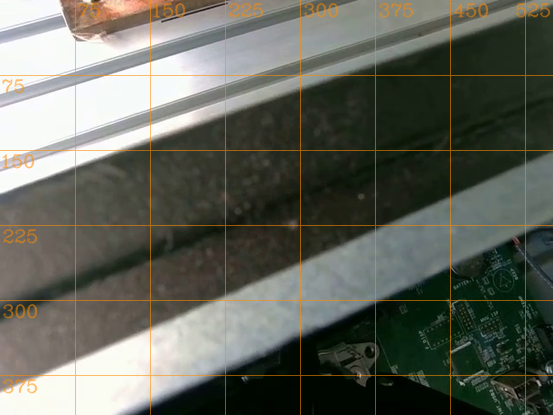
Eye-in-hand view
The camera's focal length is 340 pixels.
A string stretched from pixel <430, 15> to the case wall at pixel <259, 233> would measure 275 mm.
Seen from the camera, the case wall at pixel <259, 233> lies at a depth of 26 mm.
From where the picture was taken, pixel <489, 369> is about 175 mm away.
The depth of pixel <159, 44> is 213 mm.
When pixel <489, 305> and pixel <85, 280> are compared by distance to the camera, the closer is pixel <85, 280>.
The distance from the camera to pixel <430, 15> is 237 mm.
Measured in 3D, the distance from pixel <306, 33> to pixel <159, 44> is 95 mm.
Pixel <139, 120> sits 205 mm from the camera.
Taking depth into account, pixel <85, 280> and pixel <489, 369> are 210 mm apart.
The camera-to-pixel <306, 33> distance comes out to 226 mm.
